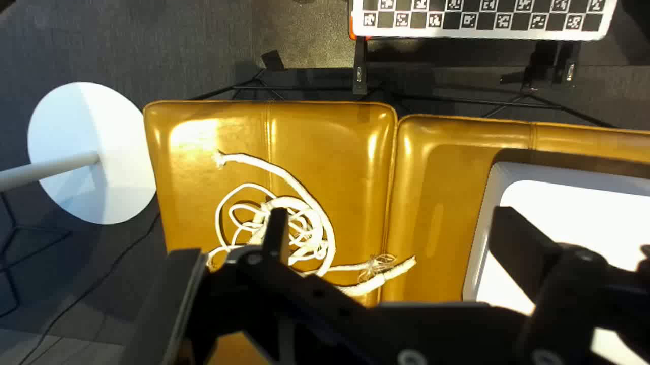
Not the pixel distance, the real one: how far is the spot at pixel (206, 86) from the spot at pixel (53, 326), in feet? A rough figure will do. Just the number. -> 5
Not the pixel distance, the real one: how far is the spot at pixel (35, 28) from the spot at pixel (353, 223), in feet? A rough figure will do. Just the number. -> 5
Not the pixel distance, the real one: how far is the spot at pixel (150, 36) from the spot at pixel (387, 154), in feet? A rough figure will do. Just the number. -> 4
